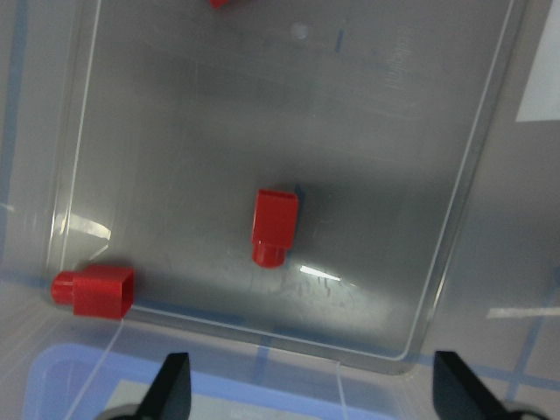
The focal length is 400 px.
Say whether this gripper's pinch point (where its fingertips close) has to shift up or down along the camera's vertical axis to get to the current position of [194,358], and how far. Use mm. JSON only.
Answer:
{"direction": "down", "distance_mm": 59}

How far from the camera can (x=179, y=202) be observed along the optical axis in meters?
0.327

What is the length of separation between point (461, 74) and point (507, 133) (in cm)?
6.0

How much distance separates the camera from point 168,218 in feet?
1.079

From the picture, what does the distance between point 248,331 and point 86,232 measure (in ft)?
0.514

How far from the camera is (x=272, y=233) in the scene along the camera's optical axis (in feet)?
0.957

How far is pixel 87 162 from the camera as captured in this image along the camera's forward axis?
316 millimetres

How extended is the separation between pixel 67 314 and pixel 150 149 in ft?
0.495

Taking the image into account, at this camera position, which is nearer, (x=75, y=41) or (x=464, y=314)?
(x=75, y=41)

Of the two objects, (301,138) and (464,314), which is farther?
(464,314)

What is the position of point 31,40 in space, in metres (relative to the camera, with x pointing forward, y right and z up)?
(0.293, -0.183, 0.123)

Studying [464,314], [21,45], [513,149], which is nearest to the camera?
[21,45]

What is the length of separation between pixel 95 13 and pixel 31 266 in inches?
8.09

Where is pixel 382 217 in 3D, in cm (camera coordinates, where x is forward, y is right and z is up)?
(33.7, 8.2, -0.7)

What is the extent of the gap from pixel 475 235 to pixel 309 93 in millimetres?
183

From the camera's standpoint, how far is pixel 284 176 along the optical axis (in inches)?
12.84

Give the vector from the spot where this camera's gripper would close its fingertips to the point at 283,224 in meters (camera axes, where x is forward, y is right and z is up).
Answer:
(0.131, -0.012, 0.048)

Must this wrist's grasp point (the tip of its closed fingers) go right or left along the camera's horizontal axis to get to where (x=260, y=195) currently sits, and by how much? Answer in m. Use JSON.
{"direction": "left", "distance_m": 0.028}

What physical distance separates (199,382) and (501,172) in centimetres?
28.9

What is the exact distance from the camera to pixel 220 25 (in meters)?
0.297

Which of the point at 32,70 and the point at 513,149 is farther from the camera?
the point at 513,149

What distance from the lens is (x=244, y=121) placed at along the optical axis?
31.6cm

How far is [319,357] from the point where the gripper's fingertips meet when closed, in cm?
20.7

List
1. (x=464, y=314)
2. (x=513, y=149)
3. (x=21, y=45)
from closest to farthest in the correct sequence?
(x=21, y=45), (x=513, y=149), (x=464, y=314)

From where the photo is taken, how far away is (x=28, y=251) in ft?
1.077

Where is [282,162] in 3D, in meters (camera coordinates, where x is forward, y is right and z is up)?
(0.324, -0.001, 0.038)

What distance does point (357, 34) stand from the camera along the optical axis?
0.301 meters
